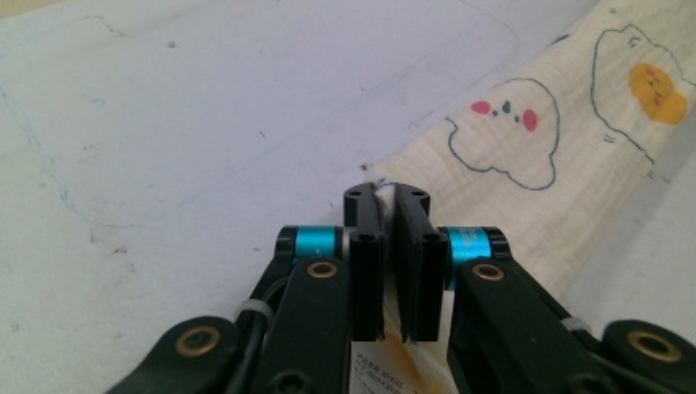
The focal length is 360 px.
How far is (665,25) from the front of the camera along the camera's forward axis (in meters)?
0.193

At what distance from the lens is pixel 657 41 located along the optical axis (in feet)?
0.614

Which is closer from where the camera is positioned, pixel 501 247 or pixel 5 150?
pixel 501 247

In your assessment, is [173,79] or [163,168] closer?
[163,168]

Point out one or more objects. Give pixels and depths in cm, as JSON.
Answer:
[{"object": "cloth", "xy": [526, 156], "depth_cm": 14.4}]

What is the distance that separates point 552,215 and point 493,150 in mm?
34

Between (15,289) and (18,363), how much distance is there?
0.030 metres

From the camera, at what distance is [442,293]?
7.9 cm

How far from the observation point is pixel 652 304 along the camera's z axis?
0.478 feet

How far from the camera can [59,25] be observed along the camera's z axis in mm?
236

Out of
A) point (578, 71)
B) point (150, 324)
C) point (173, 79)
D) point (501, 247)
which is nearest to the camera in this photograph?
point (501, 247)

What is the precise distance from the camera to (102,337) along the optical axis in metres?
0.131

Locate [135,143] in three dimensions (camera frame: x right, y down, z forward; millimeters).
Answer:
(-110, -28, 183)

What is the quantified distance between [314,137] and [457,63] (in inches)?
4.35

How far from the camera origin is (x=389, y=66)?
22.4 centimetres

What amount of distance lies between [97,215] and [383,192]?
13.4 cm

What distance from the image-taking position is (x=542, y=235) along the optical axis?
13.4 centimetres

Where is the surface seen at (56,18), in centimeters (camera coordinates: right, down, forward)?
(-19.8, -12.1, 24.0)
